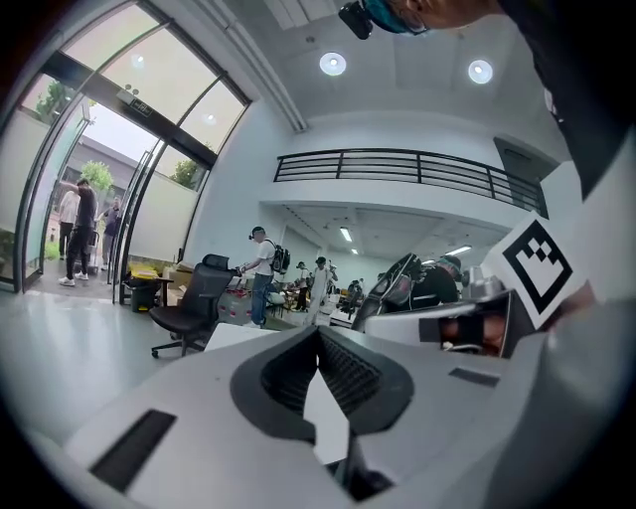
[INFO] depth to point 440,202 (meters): 1.92
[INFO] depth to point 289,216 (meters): 4.32
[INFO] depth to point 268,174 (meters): 3.23
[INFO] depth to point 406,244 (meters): 4.51
